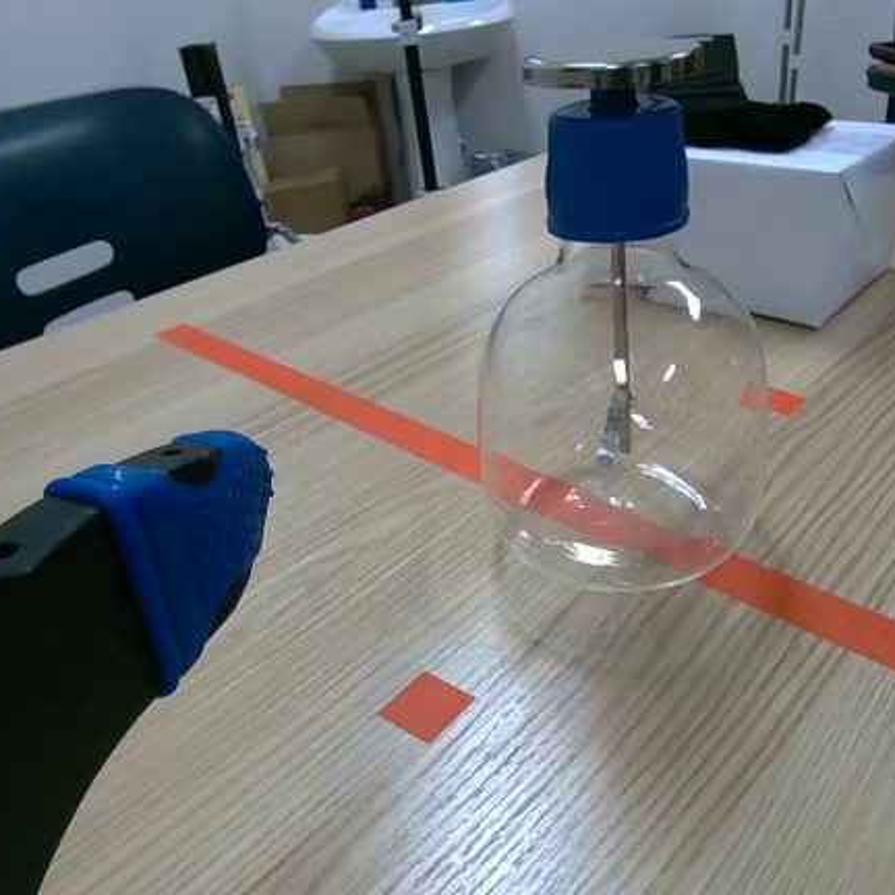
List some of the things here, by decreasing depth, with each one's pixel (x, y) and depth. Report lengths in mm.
1. cardboard box: [315, 201], 2523 mm
2. cardboard box: [307, 135], 2495 mm
3. black cloth: [794, 137], 405 mm

